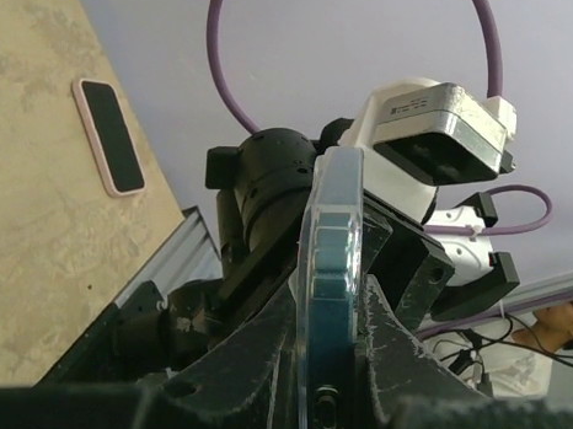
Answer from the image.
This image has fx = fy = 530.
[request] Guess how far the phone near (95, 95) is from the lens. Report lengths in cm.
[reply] The depth is 66.6 centimetres.
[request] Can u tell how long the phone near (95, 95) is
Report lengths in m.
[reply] It measures roughly 0.151 metres.
